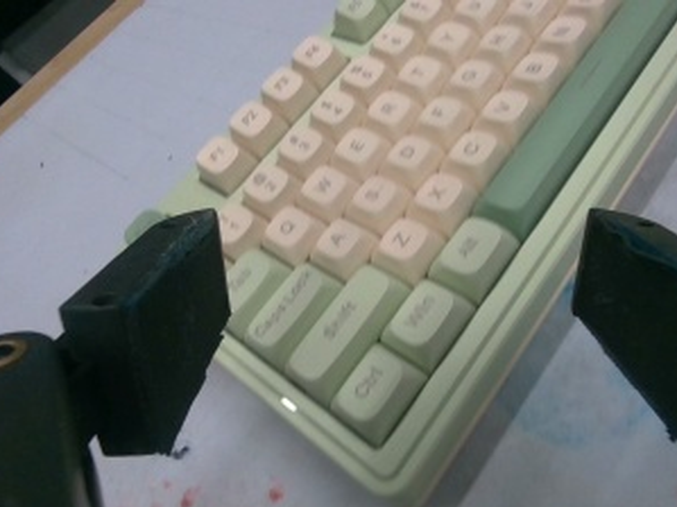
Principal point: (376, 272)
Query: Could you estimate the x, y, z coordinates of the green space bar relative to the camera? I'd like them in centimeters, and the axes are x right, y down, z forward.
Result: (4.3, -2.5, 14.3)
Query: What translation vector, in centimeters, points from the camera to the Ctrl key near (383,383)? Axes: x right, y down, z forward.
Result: (0.2, 2.9, 12.7)
